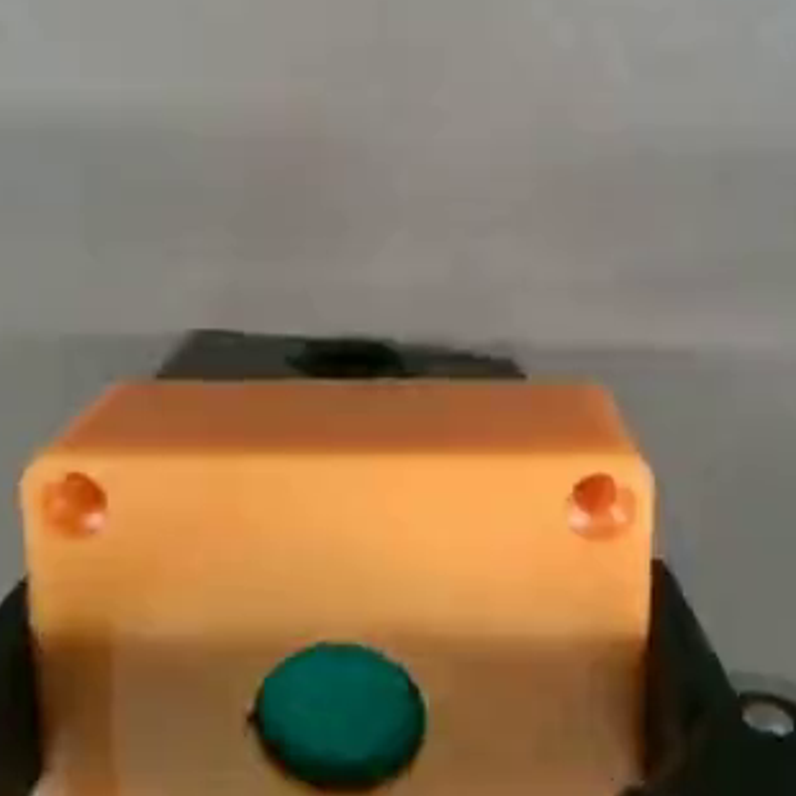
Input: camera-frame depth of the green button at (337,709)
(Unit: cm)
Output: ~12.4 centimeters
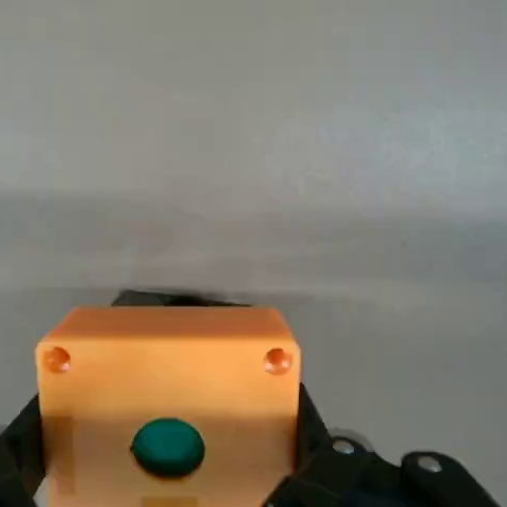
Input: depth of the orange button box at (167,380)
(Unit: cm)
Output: ~11.6 centimeters
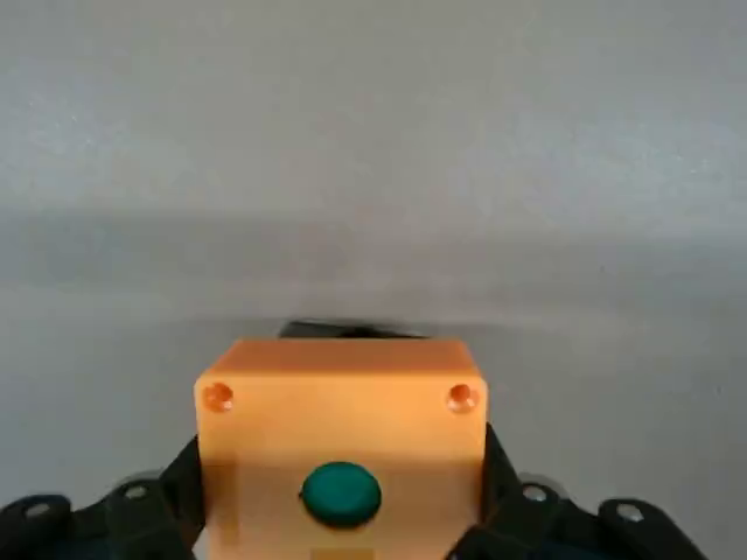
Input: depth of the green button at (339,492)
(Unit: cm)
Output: ~12.0 centimeters
